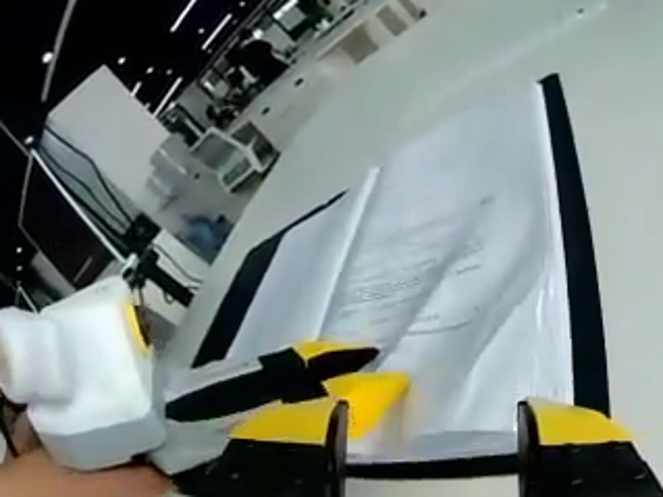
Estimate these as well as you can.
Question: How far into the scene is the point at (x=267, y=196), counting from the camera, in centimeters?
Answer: 83.0 centimeters

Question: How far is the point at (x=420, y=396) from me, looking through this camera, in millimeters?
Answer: 206 millimeters

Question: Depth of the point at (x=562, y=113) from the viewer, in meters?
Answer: 0.280 meters

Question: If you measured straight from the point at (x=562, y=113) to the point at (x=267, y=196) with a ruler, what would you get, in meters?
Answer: 0.623 meters

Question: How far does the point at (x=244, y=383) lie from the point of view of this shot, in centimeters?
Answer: 22.7 centimeters

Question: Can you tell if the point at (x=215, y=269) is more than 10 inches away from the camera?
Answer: yes

